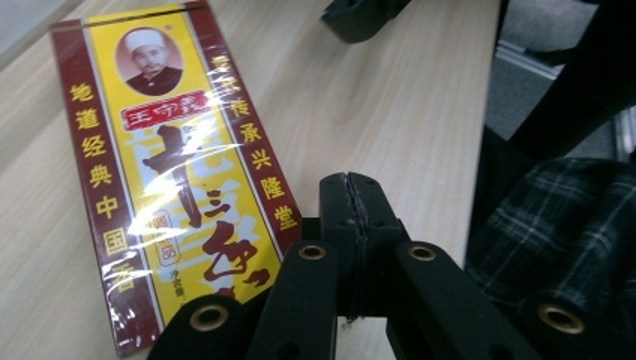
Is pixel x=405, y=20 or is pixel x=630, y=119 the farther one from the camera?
pixel x=630, y=119

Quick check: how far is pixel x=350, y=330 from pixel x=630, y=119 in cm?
130.6

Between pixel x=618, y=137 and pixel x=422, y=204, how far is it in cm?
121.9

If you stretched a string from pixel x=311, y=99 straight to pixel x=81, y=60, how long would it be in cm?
9.0

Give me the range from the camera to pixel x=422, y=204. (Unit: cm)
14.2

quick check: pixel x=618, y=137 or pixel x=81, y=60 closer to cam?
pixel x=81, y=60

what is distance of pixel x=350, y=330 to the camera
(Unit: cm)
11.6

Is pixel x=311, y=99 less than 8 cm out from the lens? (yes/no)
no

